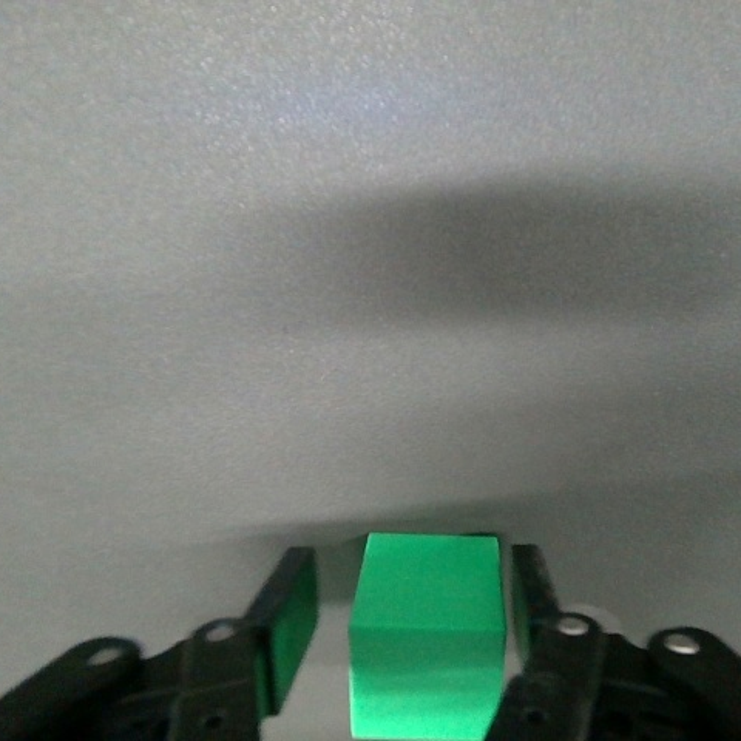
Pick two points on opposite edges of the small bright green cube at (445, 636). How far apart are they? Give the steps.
Physical size ≈ 3.4 cm
Edge pixels: (349, 636), (505, 636)
Size in pixels = 505 - 349 = 156 px
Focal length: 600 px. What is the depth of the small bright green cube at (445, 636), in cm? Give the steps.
Depth = focal length × physical size / size in pixels = 600 × 3.4 / 156 = 13.1 cm
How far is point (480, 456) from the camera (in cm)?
15.2
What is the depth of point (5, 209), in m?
0.13
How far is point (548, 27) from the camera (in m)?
0.12
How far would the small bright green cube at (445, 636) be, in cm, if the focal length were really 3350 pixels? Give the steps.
Depth = focal length × physical size / size in pixels = 3350 × 3.4 / 156 = 73.0 cm
